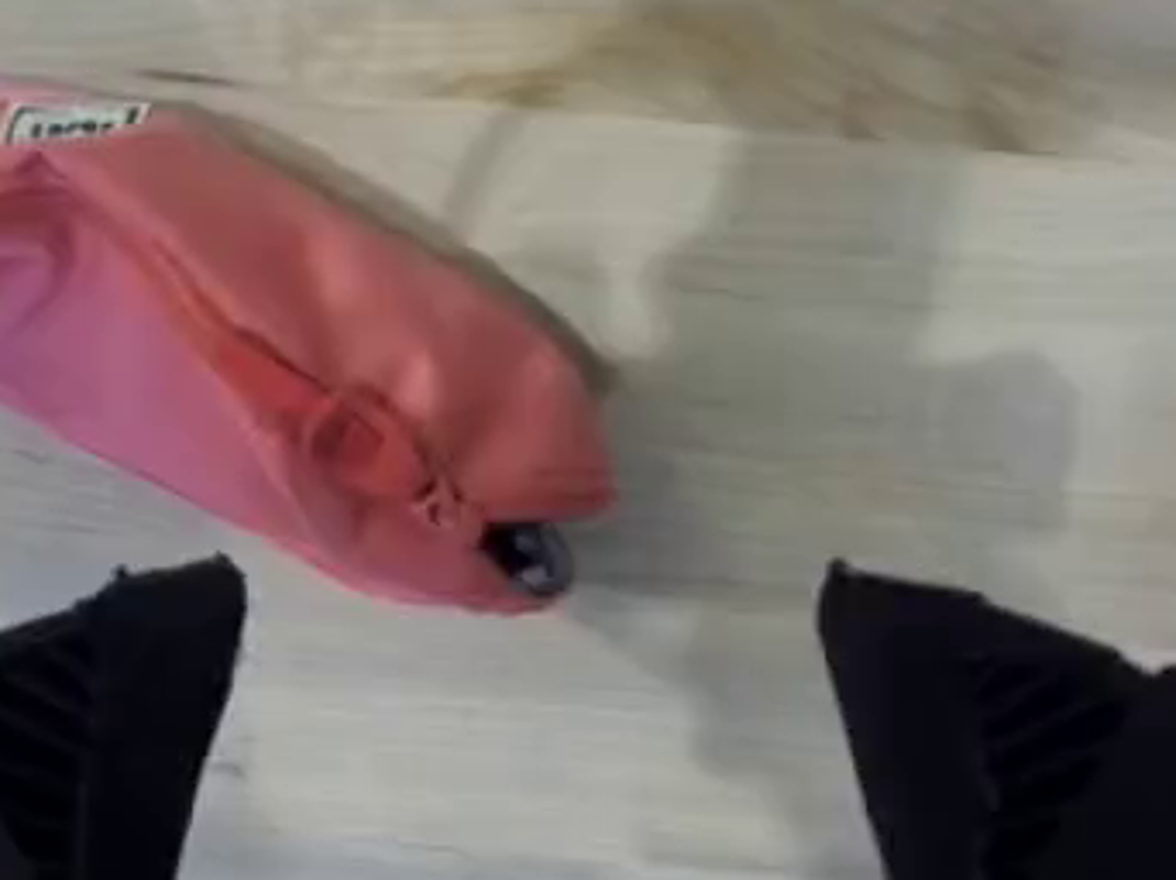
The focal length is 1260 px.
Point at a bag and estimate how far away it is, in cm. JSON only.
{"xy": [183, 311], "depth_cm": 28.5}
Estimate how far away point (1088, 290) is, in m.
0.351
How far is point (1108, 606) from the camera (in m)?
0.374
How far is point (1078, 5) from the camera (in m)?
0.333
